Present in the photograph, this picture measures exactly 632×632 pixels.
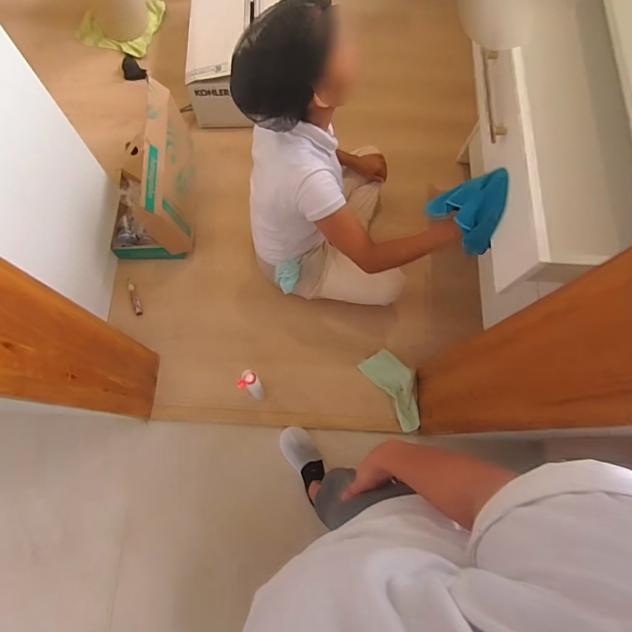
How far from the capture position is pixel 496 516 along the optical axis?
0.26 metres

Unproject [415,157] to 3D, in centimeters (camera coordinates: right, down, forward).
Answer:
(38.5, -62.3, 159.7)

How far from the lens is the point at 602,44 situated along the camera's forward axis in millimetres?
812

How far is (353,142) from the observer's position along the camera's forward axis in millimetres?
1624

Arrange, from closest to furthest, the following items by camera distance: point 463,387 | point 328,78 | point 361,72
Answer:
point 328,78, point 463,387, point 361,72

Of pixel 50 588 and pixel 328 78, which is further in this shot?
pixel 50 588

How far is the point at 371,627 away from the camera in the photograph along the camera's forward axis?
0.636ft

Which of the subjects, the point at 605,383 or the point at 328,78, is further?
the point at 328,78

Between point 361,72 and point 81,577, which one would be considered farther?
point 361,72

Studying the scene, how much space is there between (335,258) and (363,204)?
264 mm

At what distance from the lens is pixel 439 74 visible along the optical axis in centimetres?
148.4

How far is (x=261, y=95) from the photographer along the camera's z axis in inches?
31.66

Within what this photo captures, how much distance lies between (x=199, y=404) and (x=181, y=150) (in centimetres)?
88.1

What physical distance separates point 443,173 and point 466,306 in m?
0.56

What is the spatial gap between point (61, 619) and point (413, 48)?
2.37m

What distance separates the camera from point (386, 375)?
130.1cm

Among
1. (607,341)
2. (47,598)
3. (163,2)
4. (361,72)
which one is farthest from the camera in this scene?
(163,2)

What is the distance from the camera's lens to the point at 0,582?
1.21 metres

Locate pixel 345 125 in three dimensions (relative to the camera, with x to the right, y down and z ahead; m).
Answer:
(0.110, -0.761, 1.601)

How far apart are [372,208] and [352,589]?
1.30 metres

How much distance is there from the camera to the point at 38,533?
4.055 ft

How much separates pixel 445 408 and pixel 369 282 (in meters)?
0.44

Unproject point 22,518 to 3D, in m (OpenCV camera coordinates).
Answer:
(-1.014, 0.697, 1.255)
